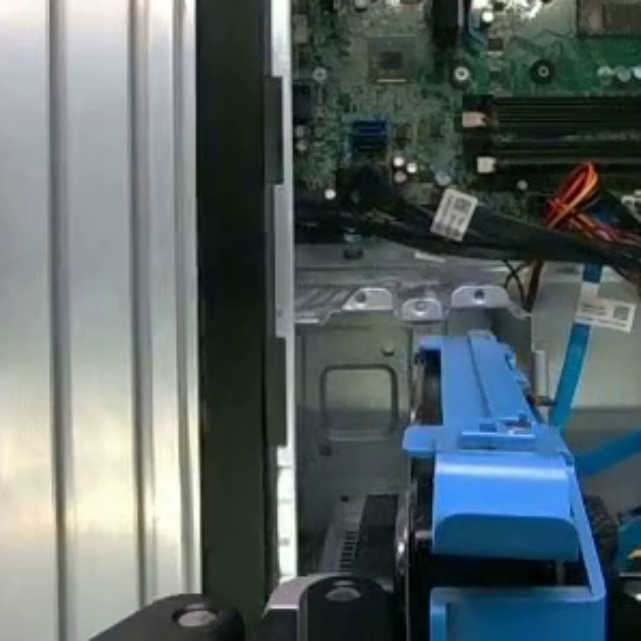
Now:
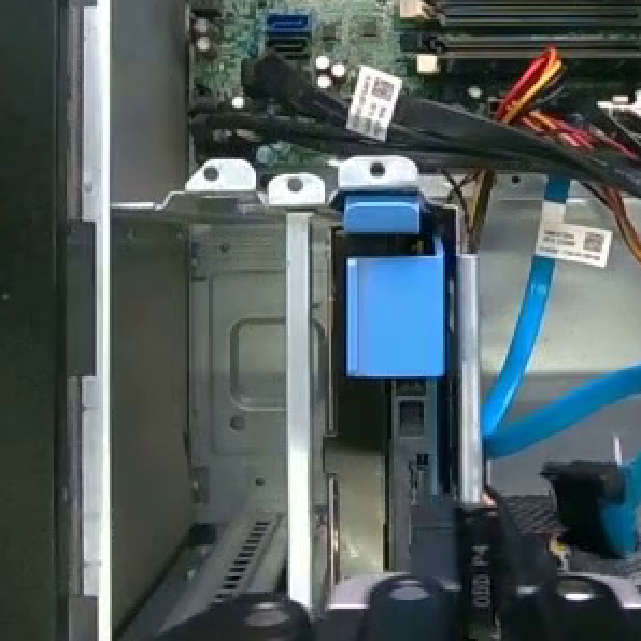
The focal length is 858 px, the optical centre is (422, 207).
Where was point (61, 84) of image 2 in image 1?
[262, 243]
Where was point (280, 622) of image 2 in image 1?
on the gripper
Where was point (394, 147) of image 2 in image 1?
[468, 245]
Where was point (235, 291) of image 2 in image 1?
[323, 343]
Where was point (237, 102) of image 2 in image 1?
[330, 194]
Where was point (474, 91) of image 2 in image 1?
[522, 184]
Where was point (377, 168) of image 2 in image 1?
[479, 293]
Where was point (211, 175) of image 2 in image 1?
[359, 297]
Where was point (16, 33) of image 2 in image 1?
[231, 208]
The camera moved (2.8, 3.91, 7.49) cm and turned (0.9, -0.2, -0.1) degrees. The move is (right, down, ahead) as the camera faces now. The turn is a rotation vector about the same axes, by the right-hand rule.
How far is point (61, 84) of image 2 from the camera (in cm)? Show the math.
Match in image 1: (262, 243)
Lens distortion: small
Without the rotation = (262, 243) rotated by (-0.9, 0.2, 0.1) degrees = (265, 256)
Parallax in x = 265 - 61 = 204 px
Pixels from centre = 265 - 422 = -157 px
Depth = (focal length * move right - pixels from centre * move ahead) / parallax = (858 * 2.8 - (-157) * 7.49) / 204 = (2402.4 - (-1175.93)) / 204 = 3578.33 / 204 = 17.5 cm
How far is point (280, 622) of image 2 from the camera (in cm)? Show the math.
Match in image 1: it moves with the camera, so can't triangulate
Depth by eye: about 10.1 cm
